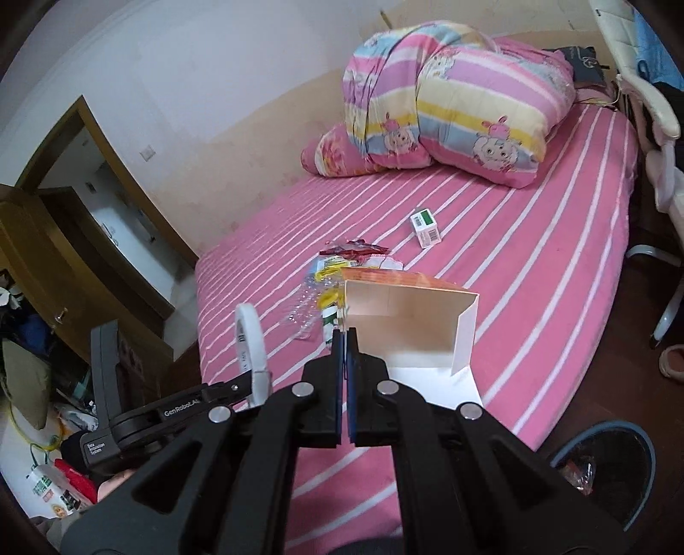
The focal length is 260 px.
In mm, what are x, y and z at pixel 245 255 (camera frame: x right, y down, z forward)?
(-374, -73, 966)

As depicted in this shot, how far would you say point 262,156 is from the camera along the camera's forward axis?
1.591 meters

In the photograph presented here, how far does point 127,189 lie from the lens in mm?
1188

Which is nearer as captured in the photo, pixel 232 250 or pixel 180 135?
pixel 232 250

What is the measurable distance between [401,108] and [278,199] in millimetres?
988

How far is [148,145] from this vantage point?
1.178 metres

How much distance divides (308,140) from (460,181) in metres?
1.428

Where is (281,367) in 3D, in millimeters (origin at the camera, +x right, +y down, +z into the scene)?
(-110, 167, 441)

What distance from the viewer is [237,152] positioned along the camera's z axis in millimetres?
1505

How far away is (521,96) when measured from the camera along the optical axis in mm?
349

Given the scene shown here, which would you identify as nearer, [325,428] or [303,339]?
[325,428]

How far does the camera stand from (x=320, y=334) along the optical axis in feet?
1.515

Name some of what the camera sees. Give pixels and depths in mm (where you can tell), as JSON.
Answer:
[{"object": "round blue-rimmed bin", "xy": [607, 465]}, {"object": "white chair", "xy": [654, 141]}, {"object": "open orange carton", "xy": [411, 329]}, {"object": "small box", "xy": [426, 231], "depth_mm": 464}, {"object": "open wooden door", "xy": [43, 256]}]

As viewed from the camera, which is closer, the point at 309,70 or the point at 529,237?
the point at 529,237

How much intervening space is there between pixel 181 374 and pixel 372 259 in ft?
5.536

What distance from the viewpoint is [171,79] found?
42.40 inches

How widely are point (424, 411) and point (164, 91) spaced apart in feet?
6.474

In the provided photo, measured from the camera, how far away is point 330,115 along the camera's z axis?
67.39 inches
